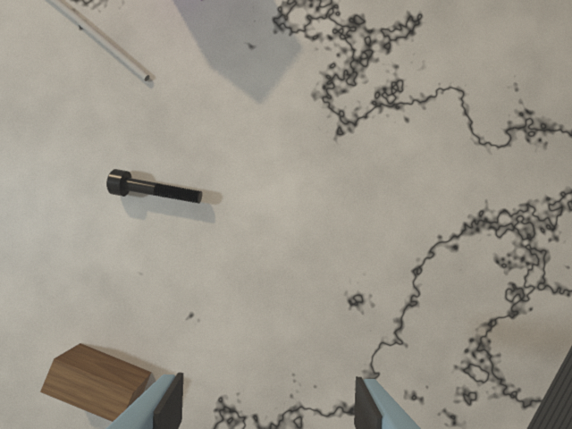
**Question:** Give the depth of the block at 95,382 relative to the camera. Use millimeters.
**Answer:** 184

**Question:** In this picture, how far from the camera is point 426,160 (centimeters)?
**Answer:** 21.1

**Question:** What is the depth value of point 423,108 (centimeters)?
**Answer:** 21.1

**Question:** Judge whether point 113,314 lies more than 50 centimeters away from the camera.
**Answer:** No

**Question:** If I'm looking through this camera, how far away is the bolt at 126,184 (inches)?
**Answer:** 7.9

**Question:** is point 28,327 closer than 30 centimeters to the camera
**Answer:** Yes

